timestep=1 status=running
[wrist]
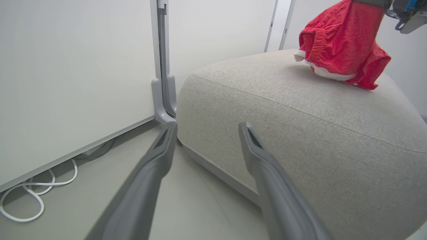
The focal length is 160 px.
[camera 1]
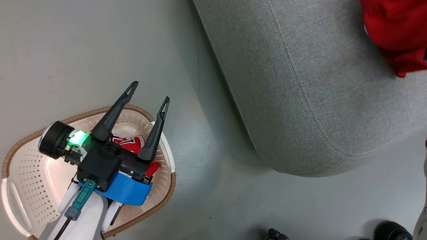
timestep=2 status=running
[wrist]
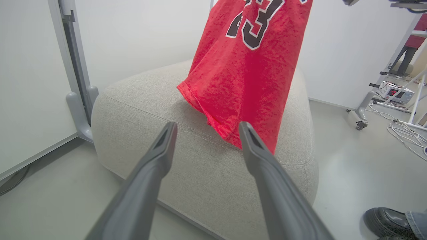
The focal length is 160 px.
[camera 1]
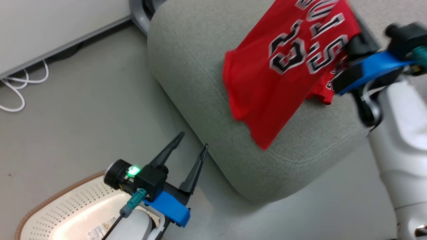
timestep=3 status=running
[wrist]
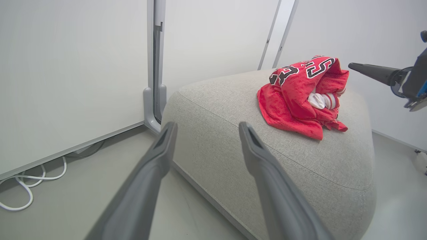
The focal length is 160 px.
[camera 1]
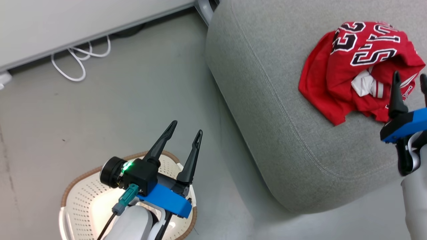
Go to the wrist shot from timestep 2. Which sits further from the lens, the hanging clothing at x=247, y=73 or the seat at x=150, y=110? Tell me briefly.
The seat is the more distant one.
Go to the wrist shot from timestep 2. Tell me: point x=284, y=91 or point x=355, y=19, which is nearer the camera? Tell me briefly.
Should be point x=284, y=91.
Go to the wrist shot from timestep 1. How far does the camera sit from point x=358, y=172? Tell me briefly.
About 23.5 cm from the camera.
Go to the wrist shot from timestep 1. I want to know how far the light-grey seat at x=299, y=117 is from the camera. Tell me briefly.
Maybe 28.3 cm.
